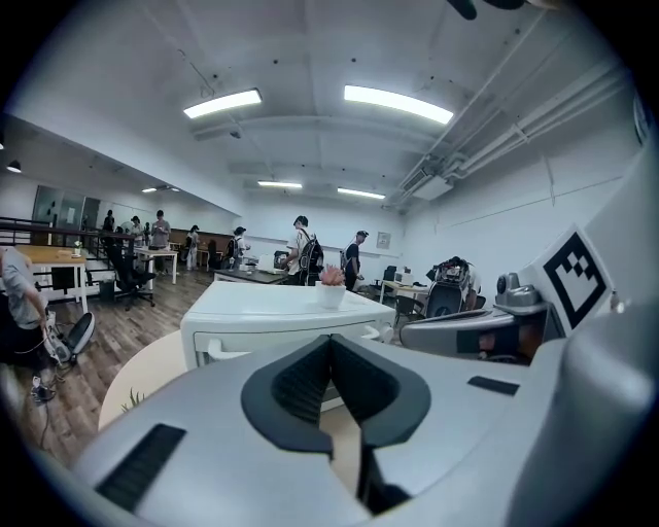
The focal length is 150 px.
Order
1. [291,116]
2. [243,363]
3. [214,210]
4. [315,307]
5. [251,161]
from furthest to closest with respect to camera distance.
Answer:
[214,210]
[251,161]
[291,116]
[315,307]
[243,363]

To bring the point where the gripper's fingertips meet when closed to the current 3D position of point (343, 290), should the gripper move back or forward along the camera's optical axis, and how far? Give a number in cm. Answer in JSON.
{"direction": "forward", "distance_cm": 19.1}

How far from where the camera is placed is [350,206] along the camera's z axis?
4.857 m

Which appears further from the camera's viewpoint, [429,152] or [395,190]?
[395,190]

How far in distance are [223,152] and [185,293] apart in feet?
11.400

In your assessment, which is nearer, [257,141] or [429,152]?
[429,152]

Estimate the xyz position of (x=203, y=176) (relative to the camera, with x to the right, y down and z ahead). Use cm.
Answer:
(-300.6, -203.2, 290.5)

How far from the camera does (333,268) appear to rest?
304 millimetres

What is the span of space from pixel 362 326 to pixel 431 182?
11.315ft

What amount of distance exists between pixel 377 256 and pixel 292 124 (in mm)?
4150

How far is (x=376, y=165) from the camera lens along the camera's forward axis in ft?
10.640

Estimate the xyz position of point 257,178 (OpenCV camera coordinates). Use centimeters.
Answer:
(-214.0, -252.1, 424.9)

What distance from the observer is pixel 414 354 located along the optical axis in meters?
0.070

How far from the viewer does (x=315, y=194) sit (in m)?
4.727

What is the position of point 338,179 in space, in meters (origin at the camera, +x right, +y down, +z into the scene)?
(0.306, -2.249, 4.044)

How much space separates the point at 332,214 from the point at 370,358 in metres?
5.050

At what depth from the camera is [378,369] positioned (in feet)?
0.208

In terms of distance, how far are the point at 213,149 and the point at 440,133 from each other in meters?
4.860

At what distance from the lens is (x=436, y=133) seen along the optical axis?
1.786 m

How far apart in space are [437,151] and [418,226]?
223.1cm

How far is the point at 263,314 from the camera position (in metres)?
0.225

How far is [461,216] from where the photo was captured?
243.7cm

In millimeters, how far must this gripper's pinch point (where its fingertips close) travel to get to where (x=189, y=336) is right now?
197

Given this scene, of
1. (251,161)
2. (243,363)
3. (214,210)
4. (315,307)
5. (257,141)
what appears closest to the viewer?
(243,363)

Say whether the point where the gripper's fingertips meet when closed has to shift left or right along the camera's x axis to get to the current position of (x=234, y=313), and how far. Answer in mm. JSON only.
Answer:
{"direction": "left", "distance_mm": 148}

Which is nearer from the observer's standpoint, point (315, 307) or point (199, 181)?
point (315, 307)

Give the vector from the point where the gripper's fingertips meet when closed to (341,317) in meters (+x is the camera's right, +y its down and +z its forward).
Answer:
(0.017, 0.051, 0.159)
